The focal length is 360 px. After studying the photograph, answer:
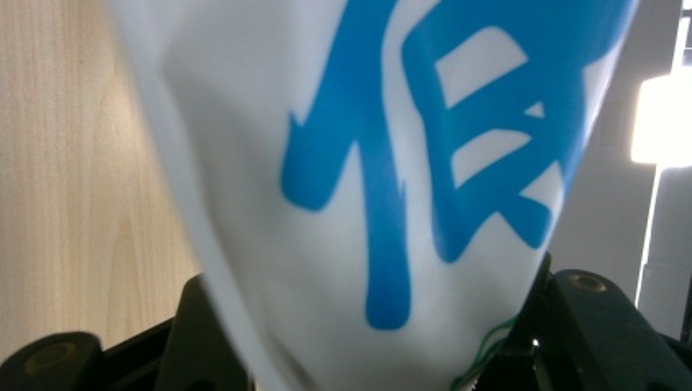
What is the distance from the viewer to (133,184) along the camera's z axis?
180 millimetres

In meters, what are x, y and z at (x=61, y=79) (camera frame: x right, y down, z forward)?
(-0.111, -0.045, 0.138)

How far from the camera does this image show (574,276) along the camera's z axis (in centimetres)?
7.2

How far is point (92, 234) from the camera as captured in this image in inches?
6.18

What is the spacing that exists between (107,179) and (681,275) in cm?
190.7

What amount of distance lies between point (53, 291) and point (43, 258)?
1.5 cm

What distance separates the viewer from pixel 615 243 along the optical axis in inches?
54.48

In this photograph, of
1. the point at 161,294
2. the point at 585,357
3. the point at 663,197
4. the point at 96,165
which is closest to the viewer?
the point at 585,357

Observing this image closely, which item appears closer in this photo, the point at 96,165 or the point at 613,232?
the point at 96,165

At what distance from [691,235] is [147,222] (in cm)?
188.2

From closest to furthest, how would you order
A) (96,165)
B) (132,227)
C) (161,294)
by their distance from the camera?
(96,165) < (132,227) < (161,294)

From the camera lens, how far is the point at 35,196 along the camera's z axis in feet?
0.43

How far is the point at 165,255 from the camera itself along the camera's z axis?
0.683 ft

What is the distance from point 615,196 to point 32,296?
66.01 inches

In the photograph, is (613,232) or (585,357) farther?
(613,232)

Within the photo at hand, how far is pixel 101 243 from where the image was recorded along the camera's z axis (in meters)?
0.16

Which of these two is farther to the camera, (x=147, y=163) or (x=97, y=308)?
(x=147, y=163)

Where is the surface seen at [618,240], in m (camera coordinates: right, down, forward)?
(1.061, 0.176, 1.381)

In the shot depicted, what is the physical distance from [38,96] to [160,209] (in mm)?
86

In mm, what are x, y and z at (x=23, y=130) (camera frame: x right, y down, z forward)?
(-114, -23, 125)

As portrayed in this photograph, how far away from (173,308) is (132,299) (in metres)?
0.04

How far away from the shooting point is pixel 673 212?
4.483 feet

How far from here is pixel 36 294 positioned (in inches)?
5.25
